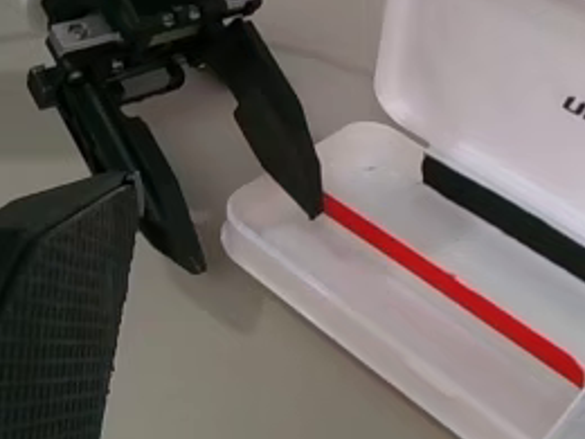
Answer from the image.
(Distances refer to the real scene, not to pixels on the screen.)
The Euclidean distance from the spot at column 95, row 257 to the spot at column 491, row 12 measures 260 mm.
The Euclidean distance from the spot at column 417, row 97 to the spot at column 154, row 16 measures 119 mm.
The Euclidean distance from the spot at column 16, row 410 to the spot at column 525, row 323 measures 260 mm.
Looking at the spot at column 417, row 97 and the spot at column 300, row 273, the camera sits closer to the spot at column 300, row 273.
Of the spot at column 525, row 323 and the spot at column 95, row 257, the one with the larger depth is the spot at column 525, row 323.
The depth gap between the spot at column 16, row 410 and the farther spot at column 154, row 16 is 231 mm.
